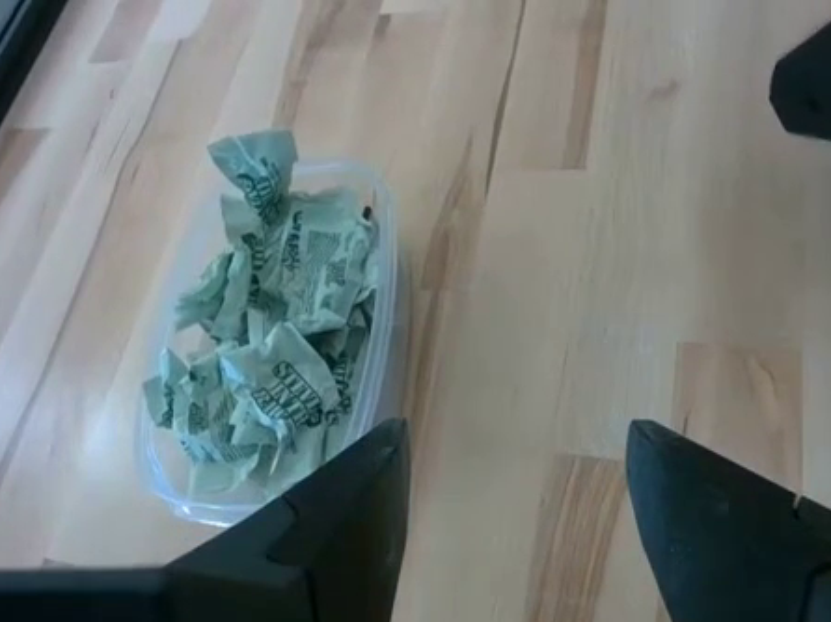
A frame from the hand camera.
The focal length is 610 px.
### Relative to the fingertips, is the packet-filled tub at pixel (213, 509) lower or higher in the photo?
lower

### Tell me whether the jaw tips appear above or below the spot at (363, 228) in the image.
below

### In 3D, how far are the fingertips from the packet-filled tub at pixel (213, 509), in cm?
14.1 centimeters

